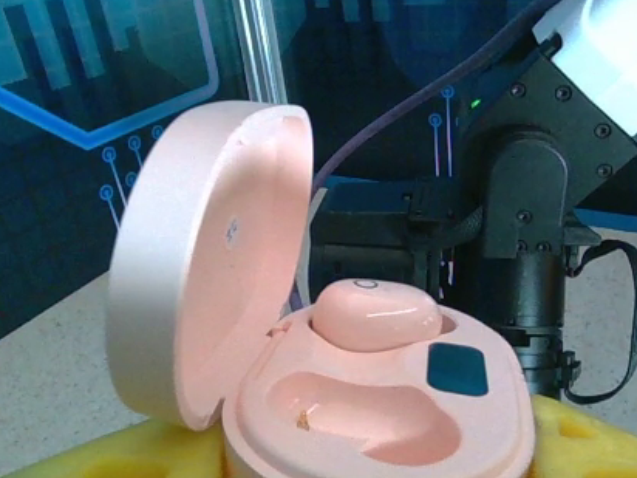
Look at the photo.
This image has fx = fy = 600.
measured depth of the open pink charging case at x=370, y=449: 7.6 centimetres
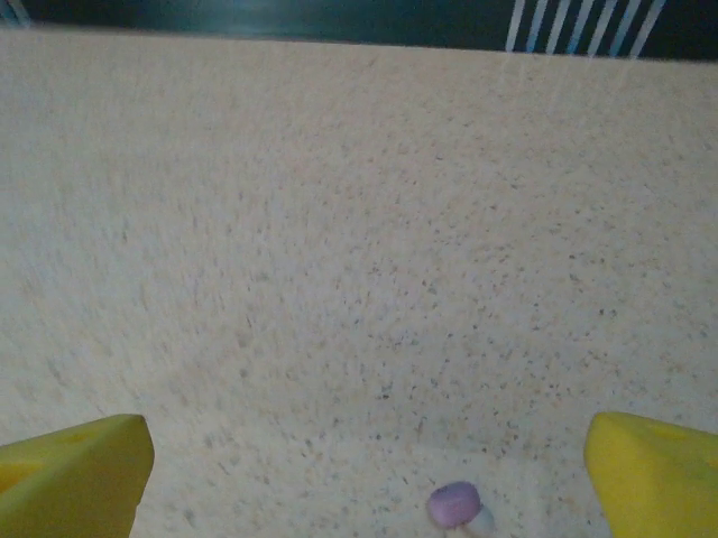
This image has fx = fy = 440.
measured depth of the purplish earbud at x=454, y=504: 18.0 centimetres
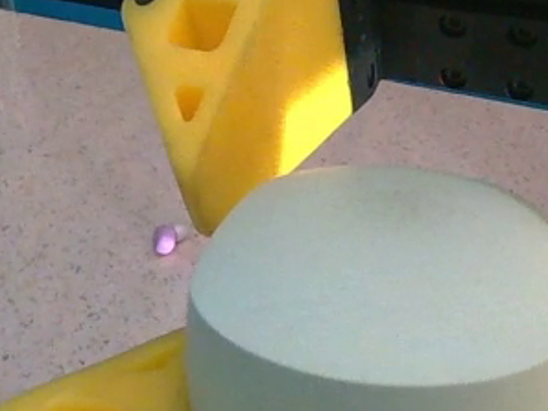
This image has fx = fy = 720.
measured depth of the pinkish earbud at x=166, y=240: 50.7 centimetres
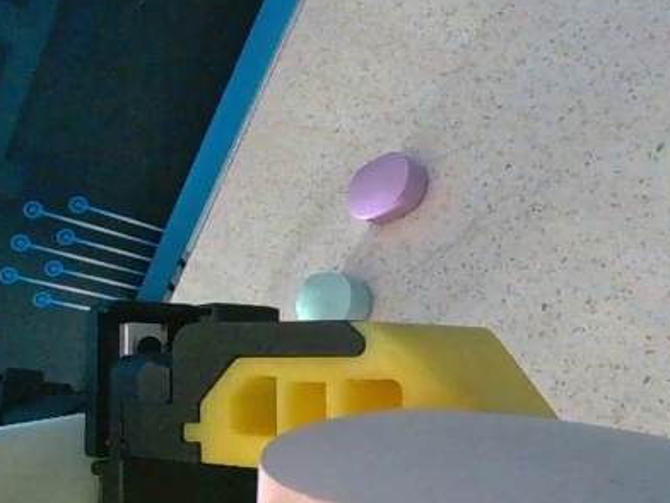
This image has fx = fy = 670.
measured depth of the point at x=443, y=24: 50.4 centimetres
